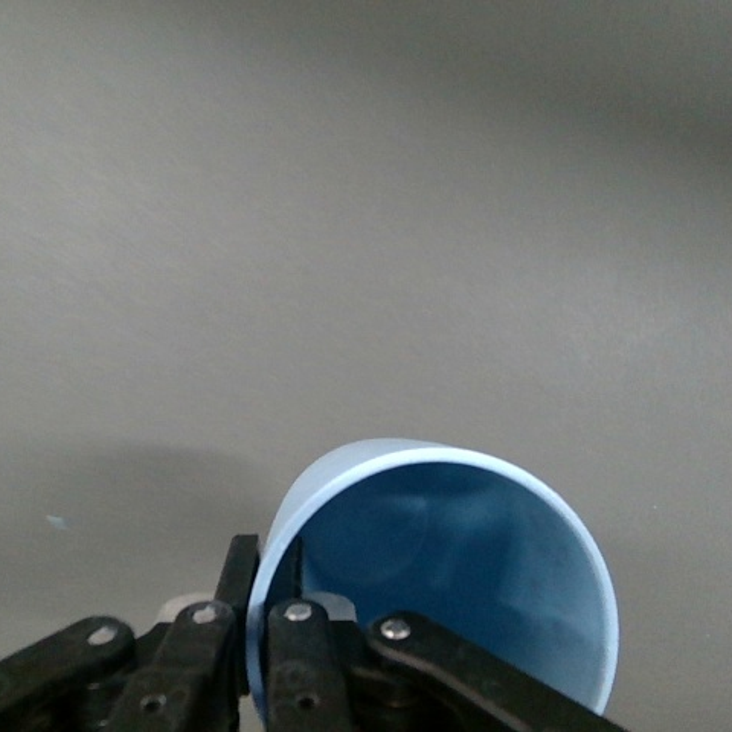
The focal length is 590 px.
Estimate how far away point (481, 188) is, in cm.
33.3
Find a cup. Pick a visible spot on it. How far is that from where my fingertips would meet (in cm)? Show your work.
Where the fingertips would meet: pixel (268, 596), depth ≈ 16.4 cm
Cup: pixel (453, 566), depth ≈ 21.7 cm
Forward = object depth - fingertip depth = 21.7 - 16.4 = 5.3 cm
Right of the fingertips ≈ 6.5 cm
Down from the fingertips ≈ 0.9 cm
Total distance = sqrt(forward^2 + right^2 + down^2) = sqrt(5.3^2 + 6.5^2 + 0.9^2) = 8.4 cm
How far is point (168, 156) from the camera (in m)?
0.314
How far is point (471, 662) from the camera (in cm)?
10.2
